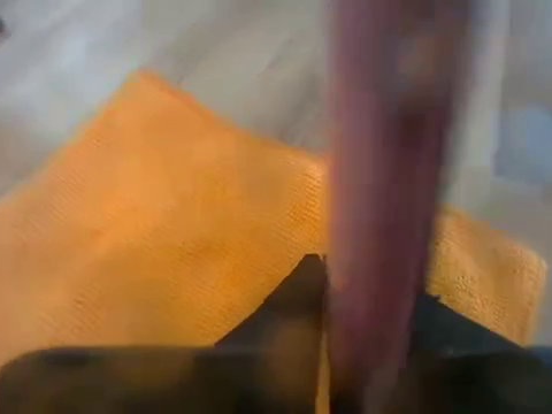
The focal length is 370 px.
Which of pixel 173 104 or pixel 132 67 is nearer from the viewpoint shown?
pixel 173 104

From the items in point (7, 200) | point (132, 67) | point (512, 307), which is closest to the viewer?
point (512, 307)

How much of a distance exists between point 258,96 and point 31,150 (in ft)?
0.415

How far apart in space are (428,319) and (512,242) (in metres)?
0.098

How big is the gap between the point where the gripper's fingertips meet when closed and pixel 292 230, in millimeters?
47

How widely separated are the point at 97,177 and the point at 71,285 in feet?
0.168

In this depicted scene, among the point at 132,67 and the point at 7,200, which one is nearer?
the point at 7,200

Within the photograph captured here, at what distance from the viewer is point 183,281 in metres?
0.145

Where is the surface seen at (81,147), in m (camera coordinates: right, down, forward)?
(-0.092, -0.028, 0.185)

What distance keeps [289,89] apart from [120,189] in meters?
0.112

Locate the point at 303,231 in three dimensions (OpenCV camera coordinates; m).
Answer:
(0.011, 0.010, 0.151)

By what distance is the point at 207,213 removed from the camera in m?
0.161

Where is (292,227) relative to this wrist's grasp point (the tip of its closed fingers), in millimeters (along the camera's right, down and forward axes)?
(-13, -12, 45)

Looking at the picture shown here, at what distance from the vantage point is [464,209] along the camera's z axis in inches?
6.06

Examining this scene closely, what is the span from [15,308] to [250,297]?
3.39 inches

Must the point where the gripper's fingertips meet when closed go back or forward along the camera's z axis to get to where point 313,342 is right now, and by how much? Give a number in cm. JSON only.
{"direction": "back", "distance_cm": 4.6}

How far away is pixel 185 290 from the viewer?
0.143m

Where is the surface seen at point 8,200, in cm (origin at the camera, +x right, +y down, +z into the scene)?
(-11.6, -0.3, 17.2)

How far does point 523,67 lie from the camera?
213 mm

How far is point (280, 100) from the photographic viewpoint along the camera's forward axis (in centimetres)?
21.7

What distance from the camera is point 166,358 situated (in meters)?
0.036

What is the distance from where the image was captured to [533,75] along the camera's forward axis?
20.7cm

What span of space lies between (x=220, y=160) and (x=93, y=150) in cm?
6.1

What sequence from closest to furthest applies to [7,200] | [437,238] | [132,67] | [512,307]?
[512,307] → [437,238] → [7,200] → [132,67]

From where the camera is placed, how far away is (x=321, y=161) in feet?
0.569

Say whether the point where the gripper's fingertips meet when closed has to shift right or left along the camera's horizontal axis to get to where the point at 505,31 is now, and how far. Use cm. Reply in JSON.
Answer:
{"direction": "right", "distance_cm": 13.6}
